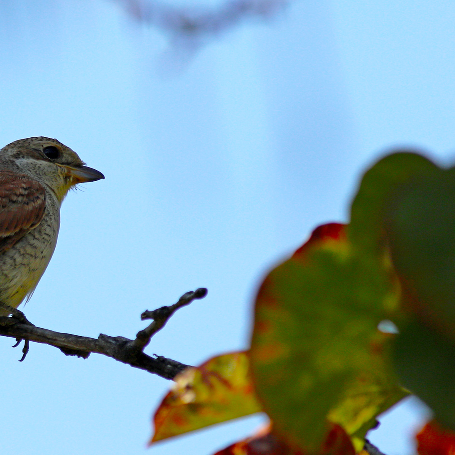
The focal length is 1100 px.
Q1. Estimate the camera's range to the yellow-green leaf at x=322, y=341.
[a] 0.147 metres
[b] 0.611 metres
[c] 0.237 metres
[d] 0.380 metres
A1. d

